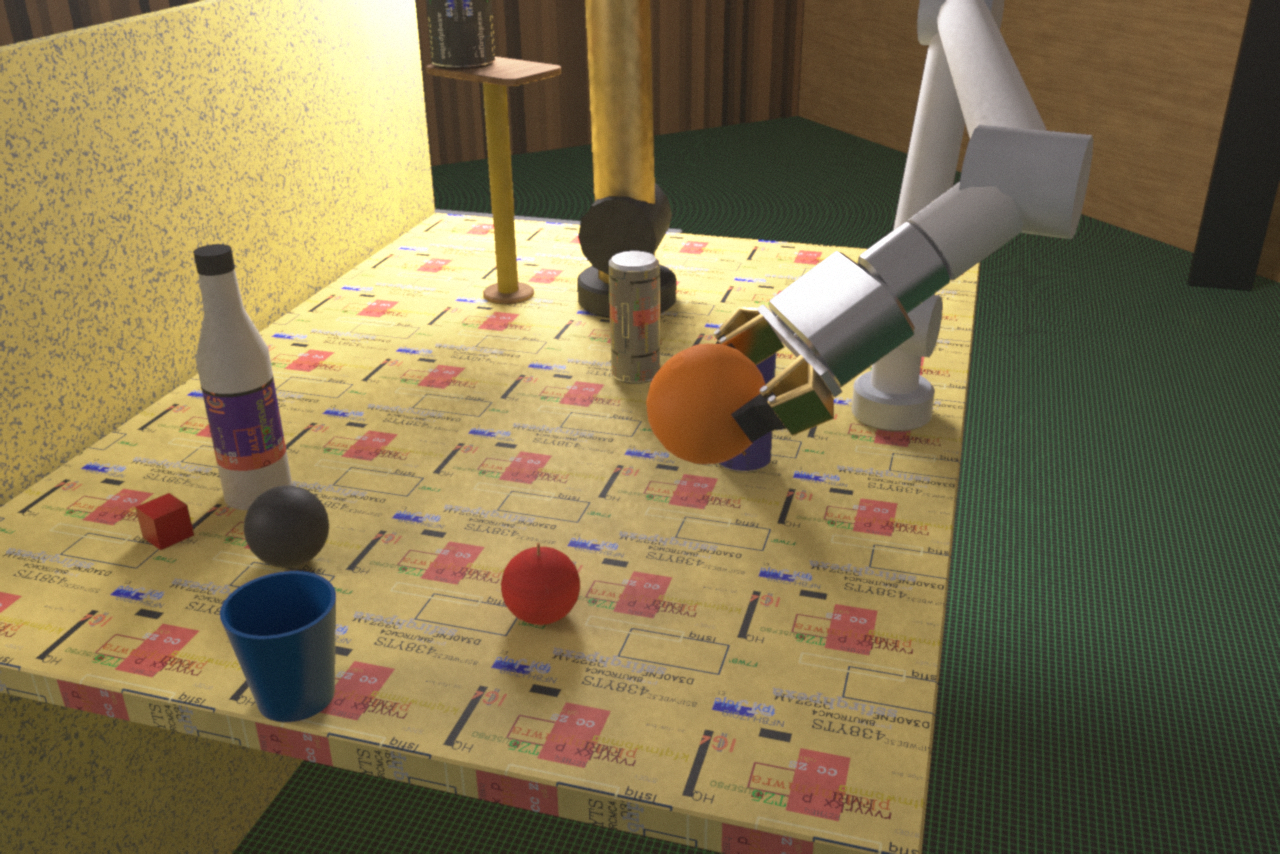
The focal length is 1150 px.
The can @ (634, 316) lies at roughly 120 cm from the camera.
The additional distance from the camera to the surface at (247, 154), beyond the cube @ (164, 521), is 36 cm.
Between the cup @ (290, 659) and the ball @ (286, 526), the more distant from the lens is the ball.
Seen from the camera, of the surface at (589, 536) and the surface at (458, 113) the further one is the surface at (458, 113).
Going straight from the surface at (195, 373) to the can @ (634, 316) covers 50 cm.
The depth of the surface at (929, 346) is 111 cm.
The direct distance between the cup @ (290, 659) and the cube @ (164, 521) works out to 28 cm.
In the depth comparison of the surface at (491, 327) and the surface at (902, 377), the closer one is the surface at (902, 377).
